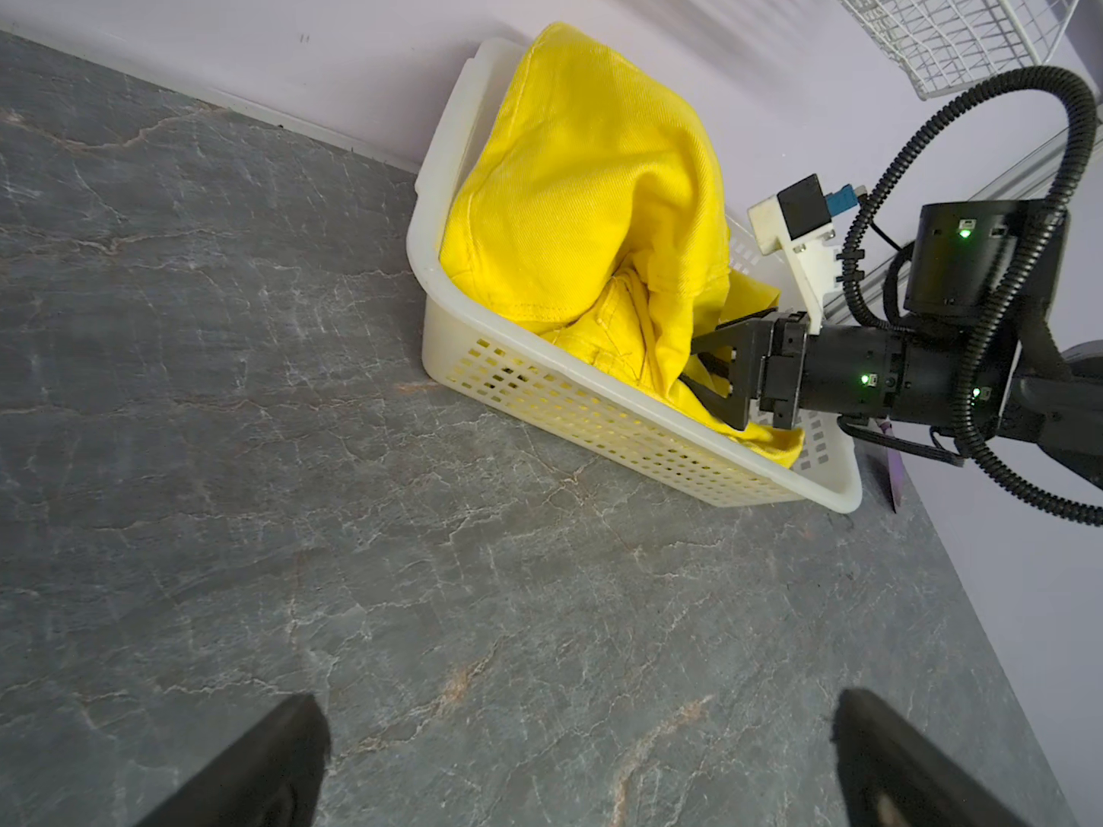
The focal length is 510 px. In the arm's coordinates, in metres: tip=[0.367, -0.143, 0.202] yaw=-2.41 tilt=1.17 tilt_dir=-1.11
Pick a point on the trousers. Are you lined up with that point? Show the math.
Trousers: at (572, 197)
Spot straight below the gripper: (335, 781)
Gap right in the image: about 0.038 m
Gap up in the image: about 0.267 m
Image right, in the arm's axes = (cos(yaw), sin(yaw)) = (cos(-2.41), sin(-2.41)) = (-0.744, -0.668)
Image up, in the arm's axes = (-sin(yaw), cos(yaw)) = (0.668, -0.744)
Move = gap right * image right + gap up * image up = 0.038 * (-0.744, -0.668) + 0.267 * (0.668, -0.744) = (0.150, -0.224) m
New position = tip + move = (0.367, -0.143) + (0.150, -0.224) = (0.517, -0.367) m
Length of the move = sqrt(0.150^2 + (-0.224)^2) = 0.270 m
Lined up (within 0.02 m)? 0.270 >= 0.02, so no
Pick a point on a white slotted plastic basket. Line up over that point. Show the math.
White slotted plastic basket: at (580, 411)
Spot straight below the gripper: (335, 781)
Gap right in the image: about 0.087 m
Gap up in the image: about 0.182 m
Image right, in the arm's axes = (cos(yaw), sin(yaw)) = (cos(-2.41), sin(-2.41)) = (-0.744, -0.668)
Image up, in the arm's axes = (-sin(yaw), cos(yaw)) = (0.668, -0.744)
Move = gap right * image right + gap up * image up = 0.087 * (-0.744, -0.668) + 0.182 * (0.668, -0.744) = (0.057, -0.194) m
New position = tip + move = (0.367, -0.143) + (0.057, -0.194) = (0.424, -0.337) m
Length of the move = sqrt(0.057^2 + (-0.194)^2) = 0.202 m
Lined up before moving (within 0.02 m)? 0.202 >= 0.02, so no
